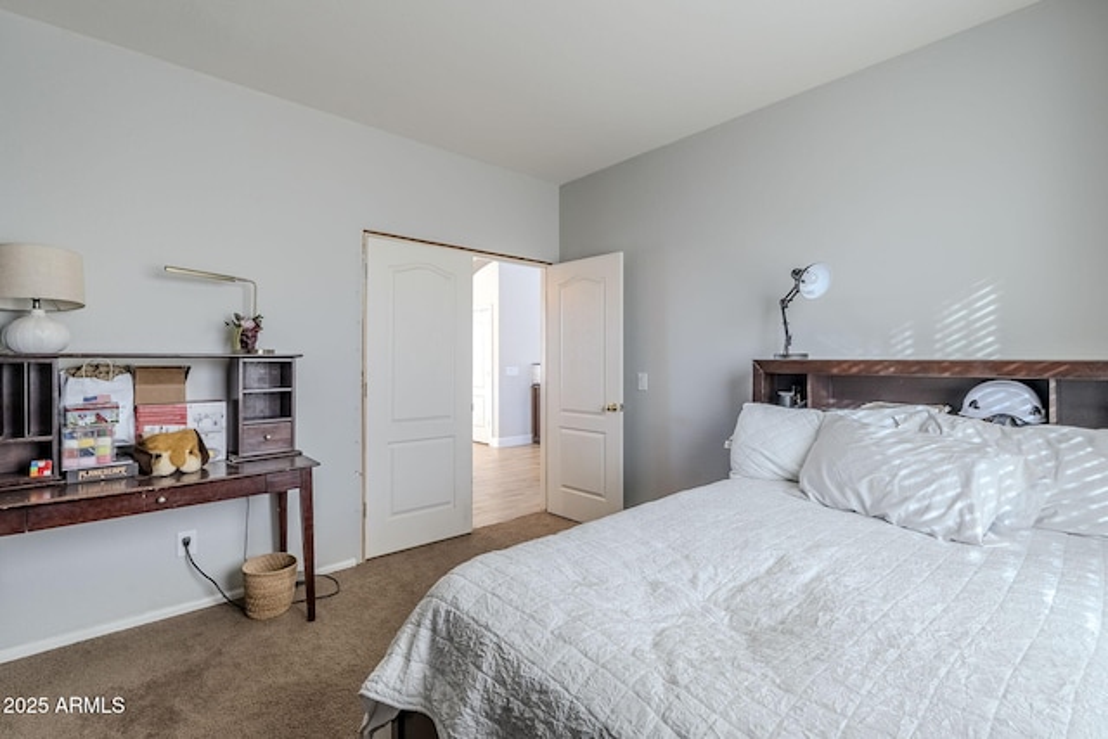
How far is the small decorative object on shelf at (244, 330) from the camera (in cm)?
262.5
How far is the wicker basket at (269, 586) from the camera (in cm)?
246.5
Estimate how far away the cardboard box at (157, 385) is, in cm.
244.1
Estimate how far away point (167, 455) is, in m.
2.244
